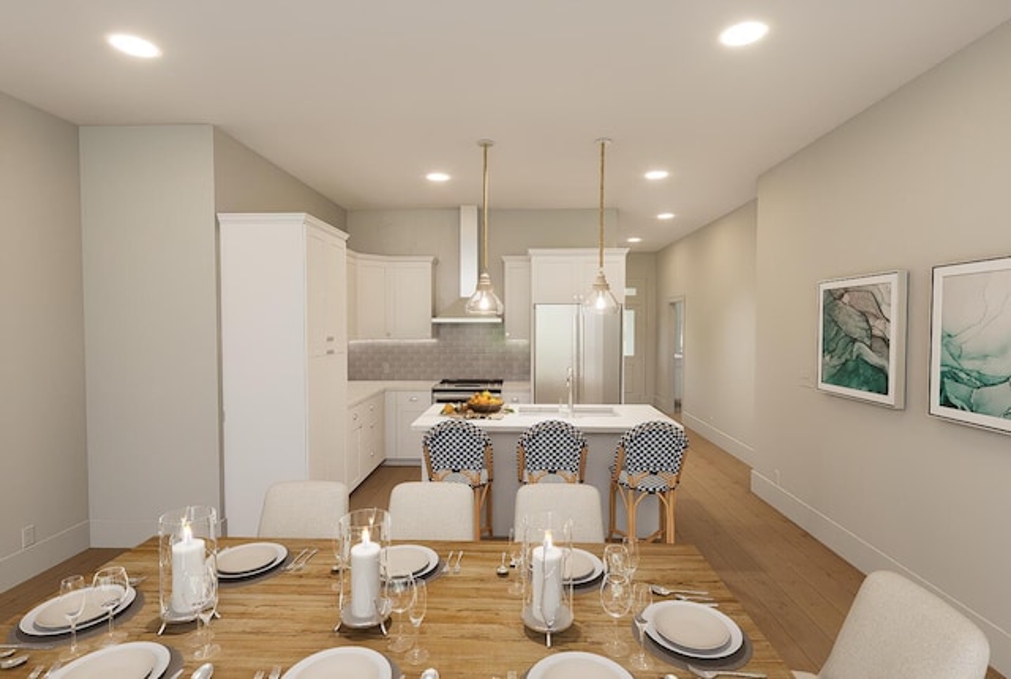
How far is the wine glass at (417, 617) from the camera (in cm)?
137.3
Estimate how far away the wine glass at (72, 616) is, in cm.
141.1
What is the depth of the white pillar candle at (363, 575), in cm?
146.2
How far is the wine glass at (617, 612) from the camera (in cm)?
149.0
